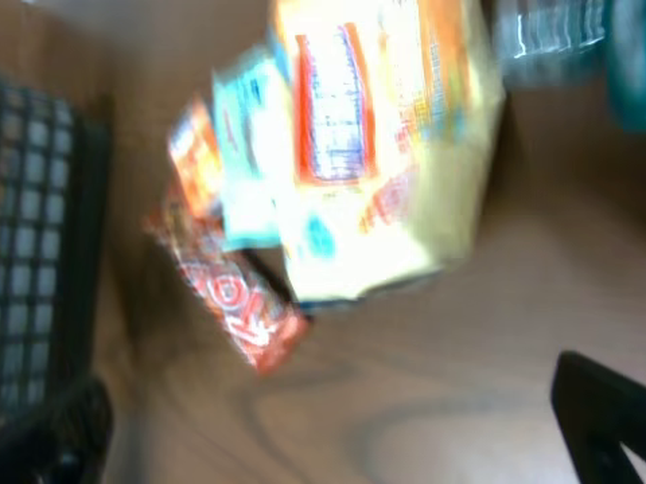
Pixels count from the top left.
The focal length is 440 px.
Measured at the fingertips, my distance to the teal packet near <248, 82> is 237 mm.
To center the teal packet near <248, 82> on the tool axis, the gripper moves 47 mm left and 47 mm up.
